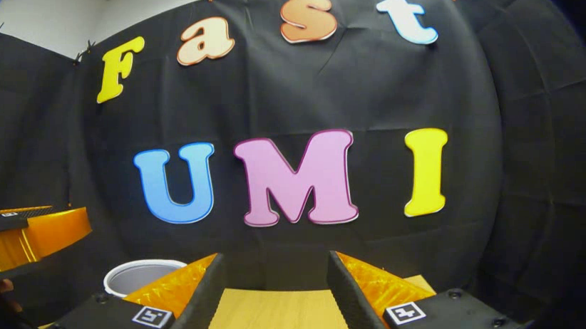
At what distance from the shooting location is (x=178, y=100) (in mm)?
515

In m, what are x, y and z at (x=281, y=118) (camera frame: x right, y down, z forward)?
(-0.025, -0.116, 0.500)

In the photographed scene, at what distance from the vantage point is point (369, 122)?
0.49m

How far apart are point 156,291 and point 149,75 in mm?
657

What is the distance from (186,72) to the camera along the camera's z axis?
50.1 cm

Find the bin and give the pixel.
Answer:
(140, 276)

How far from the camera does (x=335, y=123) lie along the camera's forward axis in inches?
19.54

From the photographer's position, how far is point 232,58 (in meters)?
0.50

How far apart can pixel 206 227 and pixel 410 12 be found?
2.927 feet

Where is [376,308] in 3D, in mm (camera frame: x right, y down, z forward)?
(38, 70, 75)

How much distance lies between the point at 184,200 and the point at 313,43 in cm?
56.1

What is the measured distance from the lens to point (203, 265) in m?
0.12

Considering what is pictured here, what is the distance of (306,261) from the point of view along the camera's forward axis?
0.54 metres

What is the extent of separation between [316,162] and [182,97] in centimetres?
38.3

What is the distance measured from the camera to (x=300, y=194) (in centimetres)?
51.5
